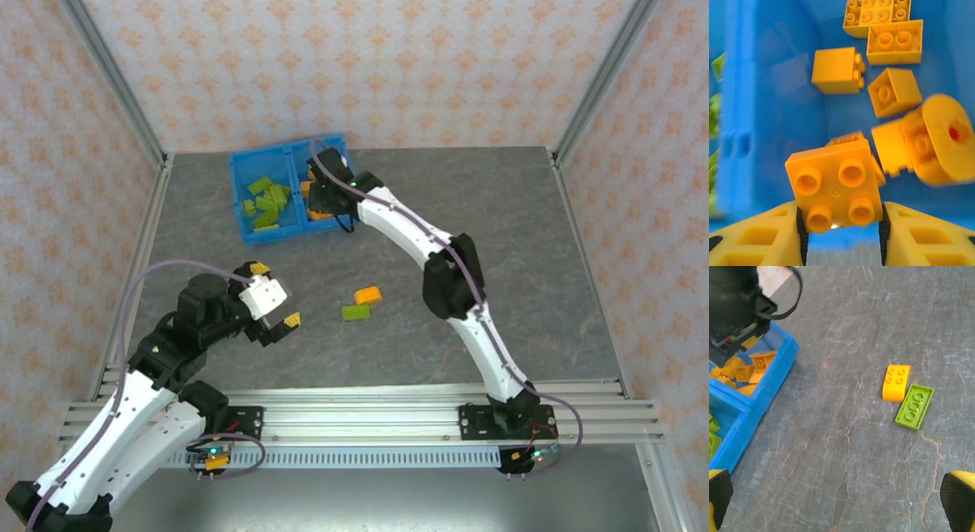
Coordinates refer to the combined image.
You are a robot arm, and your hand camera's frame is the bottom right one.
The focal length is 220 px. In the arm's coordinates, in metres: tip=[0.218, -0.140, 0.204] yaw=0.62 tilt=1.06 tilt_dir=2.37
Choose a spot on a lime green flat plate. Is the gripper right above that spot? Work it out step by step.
Lime green flat plate: pixel (914, 406)
Spot straight below the gripper: (891, 519)
Gap right in the image ≈ 0.051 m
Gap up in the image ≈ 0.137 m
Image right, in the arm's axes = (cos(yaw), sin(yaw)) = (cos(0.62), sin(0.62)) = (0.814, 0.581)
Image up, in the arm's axes = (-sin(yaw), cos(yaw)) = (-0.581, 0.814)
Move = gap right · image right + gap up · image up = 0.051 · (0.814, 0.581) + 0.137 · (-0.581, 0.814) = (-0.038, 0.141) m
Target = tip + move = (0.218, -0.140) + (-0.038, 0.141) = (0.180, 0.001) m
Distance to move = √((-0.038)² + 0.141²) = 0.146 m
Lined up (within 0.02 m)? 0.146 ≥ 0.02, so no
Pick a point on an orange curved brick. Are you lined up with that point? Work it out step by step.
Orange curved brick: pixel (896, 381)
Spot straight below the gripper: (891, 519)
Gap right in the image ≈ 0.033 m
Gap up in the image ≈ 0.178 m
Image right, in the arm's axes = (cos(yaw), sin(yaw)) = (cos(0.62), sin(0.62)) = (0.814, 0.581)
Image up, in the arm's axes = (-sin(yaw), cos(yaw)) = (-0.581, 0.814)
Move = gap right · image right + gap up · image up = 0.033 · (0.814, 0.581) + 0.178 · (-0.581, 0.814) = (-0.077, 0.164) m
Target = tip + move = (0.218, -0.140) + (-0.077, 0.164) = (0.141, 0.024) m
Distance to move = √((-0.077)² + 0.164²) = 0.181 m
Lined up (within 0.02 m)? 0.181 ≥ 0.02, so no
